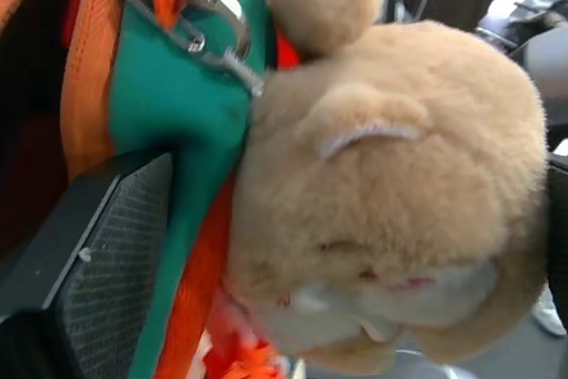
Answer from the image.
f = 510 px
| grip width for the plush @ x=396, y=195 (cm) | 5 |
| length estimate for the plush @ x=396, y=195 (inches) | 3 |
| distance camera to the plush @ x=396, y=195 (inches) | 3 |
